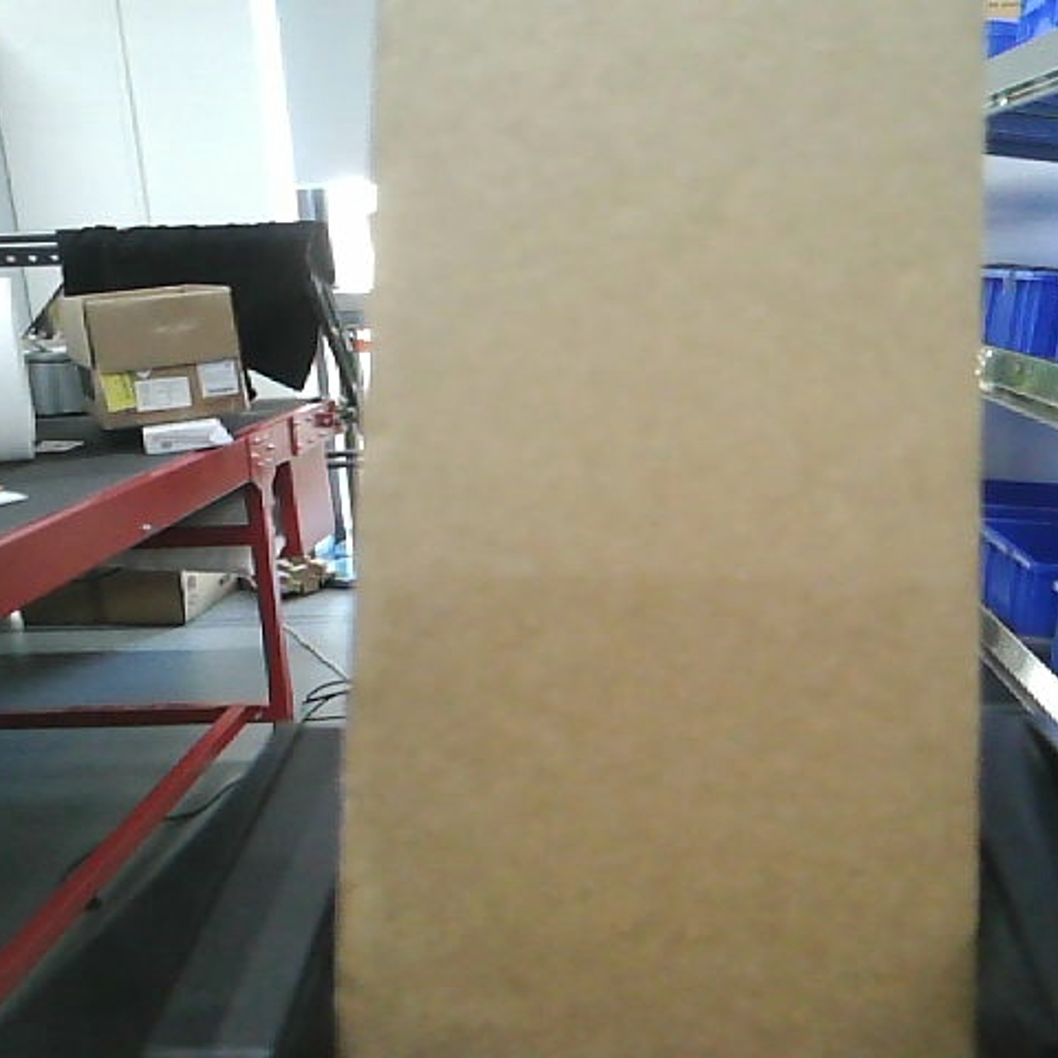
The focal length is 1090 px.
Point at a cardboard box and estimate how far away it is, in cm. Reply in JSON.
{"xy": [668, 554], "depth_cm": 7.8}
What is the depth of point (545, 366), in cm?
7.9
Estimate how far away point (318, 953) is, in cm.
7.7
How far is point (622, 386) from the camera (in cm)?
7.8
